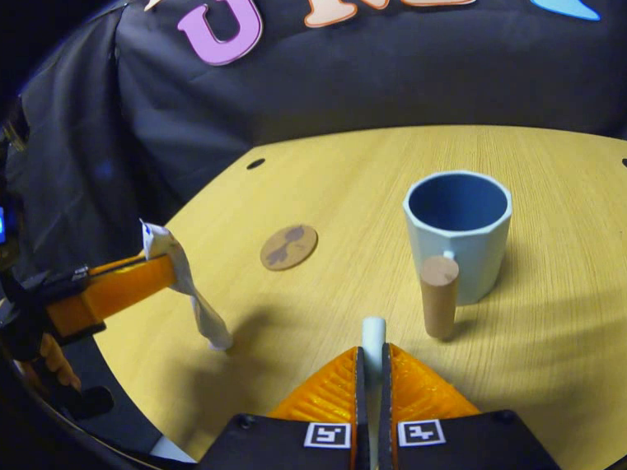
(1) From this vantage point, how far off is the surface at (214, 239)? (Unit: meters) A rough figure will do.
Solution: 0.45 m
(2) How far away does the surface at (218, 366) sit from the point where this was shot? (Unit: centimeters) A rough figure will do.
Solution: 25 cm
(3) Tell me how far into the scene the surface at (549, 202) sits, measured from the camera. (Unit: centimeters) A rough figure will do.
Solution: 23 cm
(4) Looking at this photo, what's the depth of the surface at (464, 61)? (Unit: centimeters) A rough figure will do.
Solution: 35 cm
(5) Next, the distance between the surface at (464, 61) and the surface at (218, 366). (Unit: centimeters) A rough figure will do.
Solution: 68 cm
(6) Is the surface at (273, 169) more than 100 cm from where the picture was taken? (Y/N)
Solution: N
